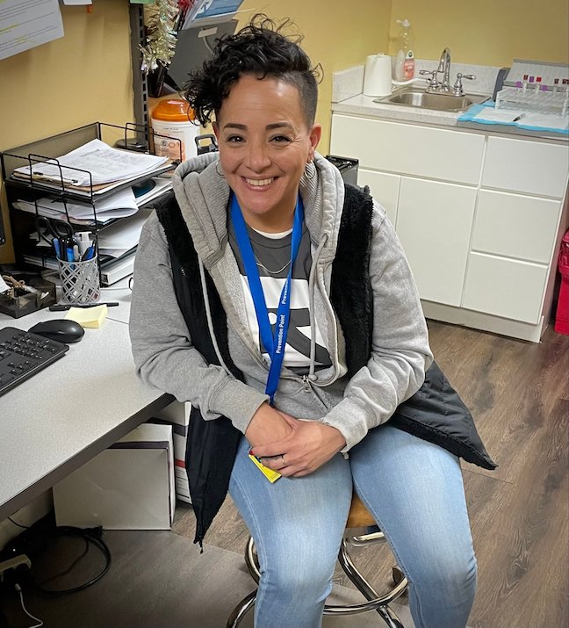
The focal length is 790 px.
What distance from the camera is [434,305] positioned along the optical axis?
11.4 ft

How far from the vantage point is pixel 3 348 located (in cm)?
163

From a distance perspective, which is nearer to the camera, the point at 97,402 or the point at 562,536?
the point at 97,402

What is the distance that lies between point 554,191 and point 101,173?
180 cm

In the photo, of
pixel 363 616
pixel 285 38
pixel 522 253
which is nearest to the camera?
pixel 285 38

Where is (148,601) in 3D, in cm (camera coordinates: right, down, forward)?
(-34, 71, 196)

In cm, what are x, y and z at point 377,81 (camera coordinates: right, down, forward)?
(41, -104, 352)

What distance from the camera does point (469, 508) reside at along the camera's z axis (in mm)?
2281

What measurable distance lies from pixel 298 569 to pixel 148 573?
795 millimetres

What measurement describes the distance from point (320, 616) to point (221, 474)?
319 millimetres

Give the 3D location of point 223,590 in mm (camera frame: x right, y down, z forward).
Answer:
(-154, 697, 1990)

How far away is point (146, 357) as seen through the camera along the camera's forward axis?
1526mm

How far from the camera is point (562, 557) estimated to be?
83.2 inches

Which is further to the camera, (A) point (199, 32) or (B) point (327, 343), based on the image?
(A) point (199, 32)

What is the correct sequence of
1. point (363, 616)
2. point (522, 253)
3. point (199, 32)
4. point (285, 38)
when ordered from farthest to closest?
point (522, 253) → point (199, 32) → point (363, 616) → point (285, 38)

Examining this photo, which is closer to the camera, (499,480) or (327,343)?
(327,343)

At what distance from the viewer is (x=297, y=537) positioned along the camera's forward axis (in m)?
1.40

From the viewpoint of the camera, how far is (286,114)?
4.63ft

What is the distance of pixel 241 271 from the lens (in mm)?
1528

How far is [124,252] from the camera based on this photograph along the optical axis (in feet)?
6.51

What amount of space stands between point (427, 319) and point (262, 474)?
212cm

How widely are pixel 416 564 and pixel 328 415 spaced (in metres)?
0.31

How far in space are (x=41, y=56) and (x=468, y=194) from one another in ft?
5.94
